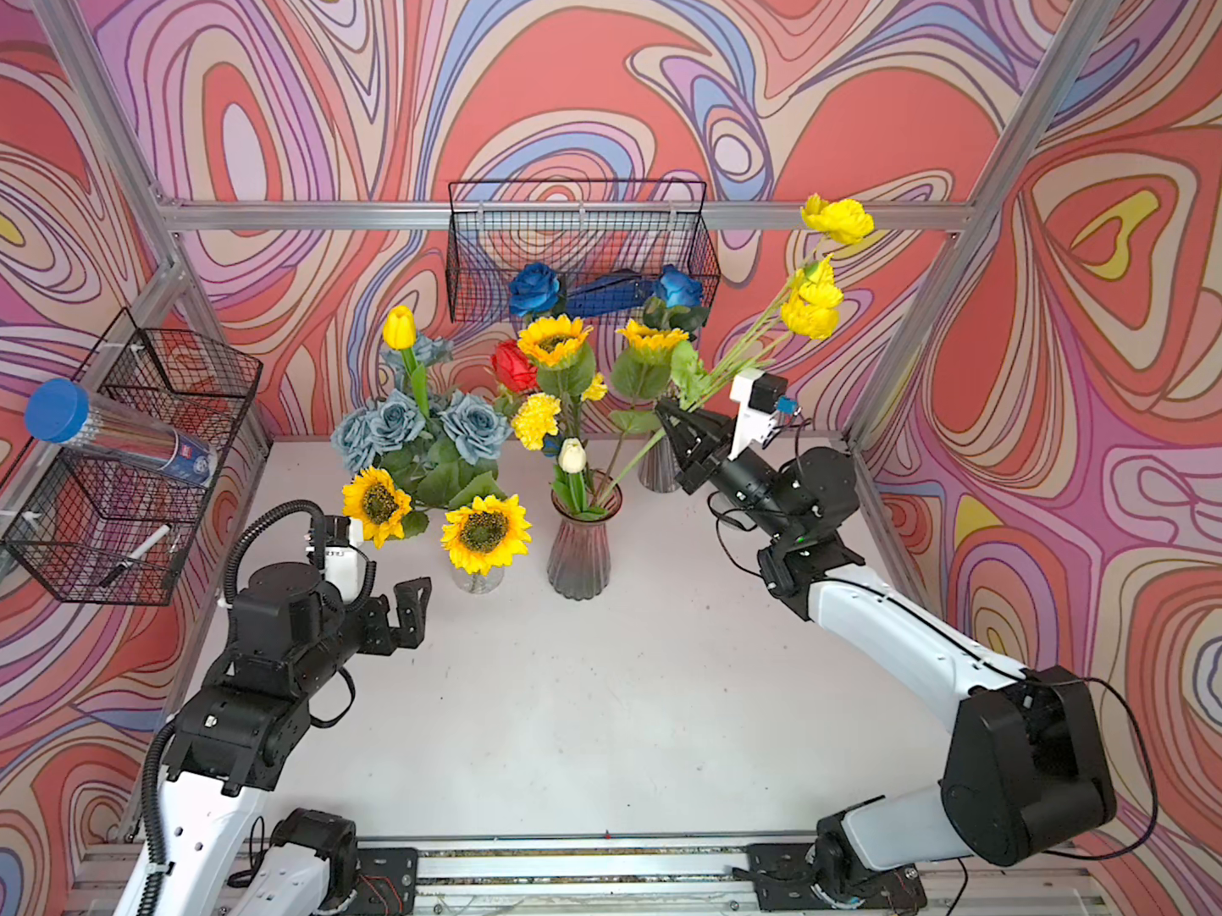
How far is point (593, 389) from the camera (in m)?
0.78
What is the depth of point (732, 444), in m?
0.65
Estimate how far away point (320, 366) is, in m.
1.14
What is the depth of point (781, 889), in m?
0.74
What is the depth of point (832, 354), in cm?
112.9
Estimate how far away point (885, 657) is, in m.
0.54
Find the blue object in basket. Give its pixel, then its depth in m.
(622, 290), 0.917 m
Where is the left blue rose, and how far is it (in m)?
(533, 289), 0.755 m
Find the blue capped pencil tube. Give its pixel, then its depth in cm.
(70, 414), 62.4 cm
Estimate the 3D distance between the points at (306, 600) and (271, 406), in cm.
80.9
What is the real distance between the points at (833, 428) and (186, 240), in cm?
121.0
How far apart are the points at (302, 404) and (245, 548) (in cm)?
79.7
